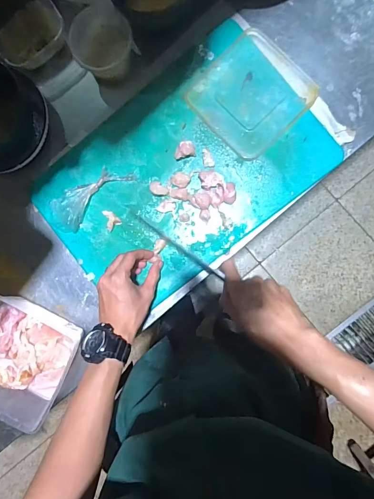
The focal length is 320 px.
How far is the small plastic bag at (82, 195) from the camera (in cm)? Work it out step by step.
Opposite edges: (69, 231), (132, 174)
Physical span ~ 13.9 cm
Span in the image = sqrt((132 - 69)**2 + (231 - 174)**2) = 85 px
Depth = focal length * physical span / span in the image = 320 * 13.9 / 85 = 52.3 cm
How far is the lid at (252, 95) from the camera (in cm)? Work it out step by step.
Opposite edges: (213, 133), (289, 58)
Physical span ~ 17.1 cm
Span in the image = sqrt((289 - 213)**2 + (133 - 58)**2) = 107 px
Depth = focal length * physical span / span in the image = 320 * 17.1 / 107 = 51.1 cm
